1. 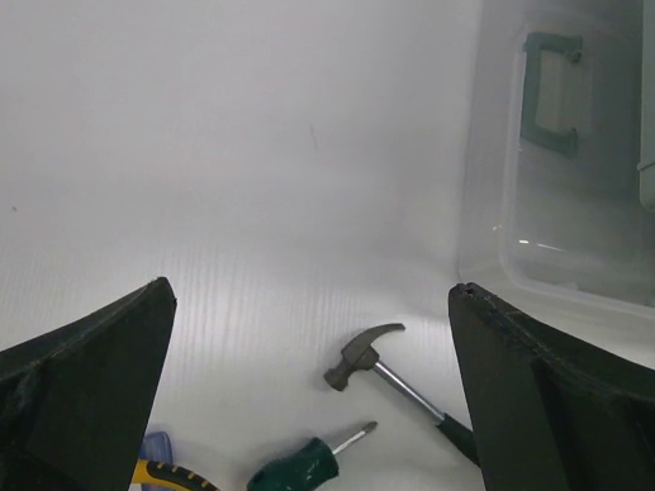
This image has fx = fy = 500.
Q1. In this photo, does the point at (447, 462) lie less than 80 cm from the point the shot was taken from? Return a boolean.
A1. true

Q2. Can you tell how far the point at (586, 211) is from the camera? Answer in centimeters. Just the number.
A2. 42.7

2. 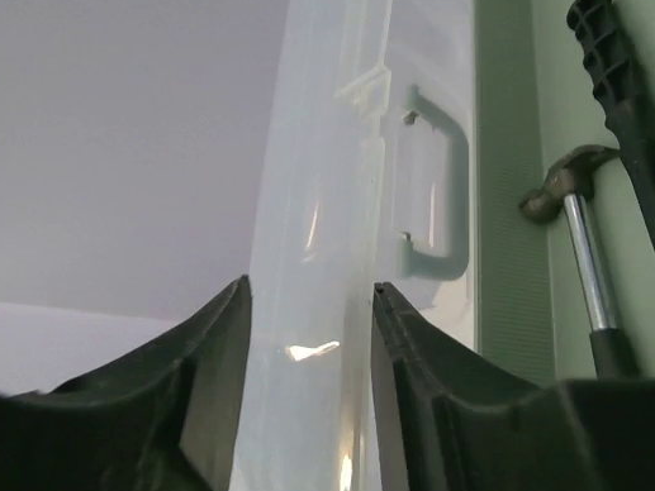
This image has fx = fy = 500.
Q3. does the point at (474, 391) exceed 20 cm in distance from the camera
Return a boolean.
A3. false

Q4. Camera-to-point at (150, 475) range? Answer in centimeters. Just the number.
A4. 6.8

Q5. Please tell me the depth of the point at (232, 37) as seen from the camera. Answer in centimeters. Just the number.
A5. 50.0

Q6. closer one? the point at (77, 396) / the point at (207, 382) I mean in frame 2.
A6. point at (77, 396)

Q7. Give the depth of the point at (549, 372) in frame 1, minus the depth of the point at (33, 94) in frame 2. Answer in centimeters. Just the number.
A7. -38.0

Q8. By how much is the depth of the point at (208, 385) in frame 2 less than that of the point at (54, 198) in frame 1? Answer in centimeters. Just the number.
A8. 25.9

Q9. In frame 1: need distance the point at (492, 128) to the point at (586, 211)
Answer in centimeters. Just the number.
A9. 11.0

